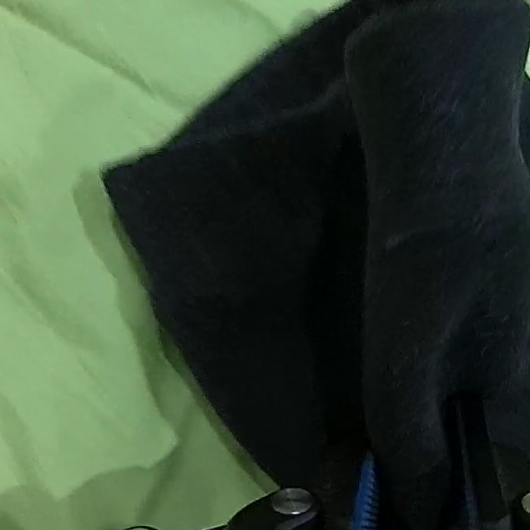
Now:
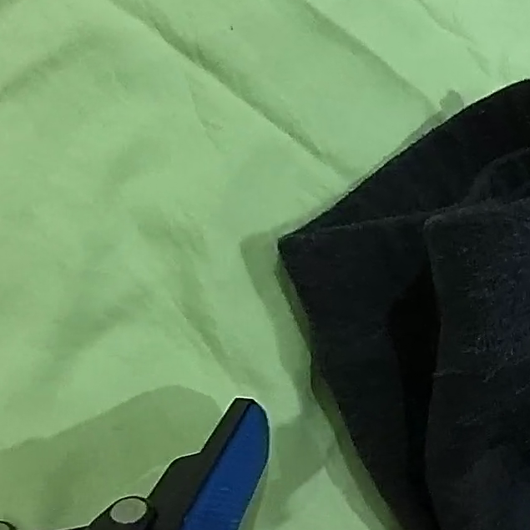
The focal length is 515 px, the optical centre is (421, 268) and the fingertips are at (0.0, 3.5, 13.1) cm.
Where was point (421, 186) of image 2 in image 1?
[266, 100]
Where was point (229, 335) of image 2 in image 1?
[58, 294]
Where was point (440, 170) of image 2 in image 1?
[288, 82]
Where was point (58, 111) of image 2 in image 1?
out of view
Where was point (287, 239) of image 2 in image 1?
[113, 171]
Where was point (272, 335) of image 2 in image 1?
[110, 287]
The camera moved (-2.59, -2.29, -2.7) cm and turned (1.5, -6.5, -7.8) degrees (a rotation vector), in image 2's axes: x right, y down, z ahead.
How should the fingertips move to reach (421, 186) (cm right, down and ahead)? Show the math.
Same point in image 1: (266, 100)
Lens distortion: too large to triangulate
Depth ≈ 18.4 cm
Right of the camera = (x - centre x) * depth / focal length = (421 - 421) * 18.4 / 515 = 0.0 cm
Down from the camera = (y - centre y) * depth / focal length = (186 - 268) * 18.4 / 515 = -2.9 cm
From the fingertips = (right, down, depth) - fingertips = (0.0, -2.9, 18.4) - (0.0, 3.5, 13.1) = (0.0, -6.4, 5.3) cm
Between the fingers? no
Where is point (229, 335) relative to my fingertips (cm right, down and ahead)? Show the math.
Same point in image 1: (58, 294)
Lens distortion: too large to triangulate
Depth ≈ 15.3 cm
Right of the camera ≈ -6.1 cm
Down from the camera ≈ 2.1 cm
From the fingertips = (right, down, depth) - fingertips = (-6.1, 2.1, 15.3) - (0.0, 3.5, 13.1) = (-6.1, -1.4, 2.2) cm
Between the fingers? no
